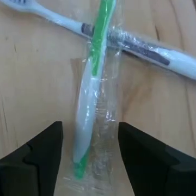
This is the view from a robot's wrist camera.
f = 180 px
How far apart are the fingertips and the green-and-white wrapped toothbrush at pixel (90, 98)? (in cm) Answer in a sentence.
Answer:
It measures 1.9 cm.
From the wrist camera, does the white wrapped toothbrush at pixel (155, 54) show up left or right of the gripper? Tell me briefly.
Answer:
Hmm, right.
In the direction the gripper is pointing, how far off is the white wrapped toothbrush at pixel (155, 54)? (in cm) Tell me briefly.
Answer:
2.8 cm.
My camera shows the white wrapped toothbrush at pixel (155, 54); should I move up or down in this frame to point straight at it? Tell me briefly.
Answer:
Direction: up.
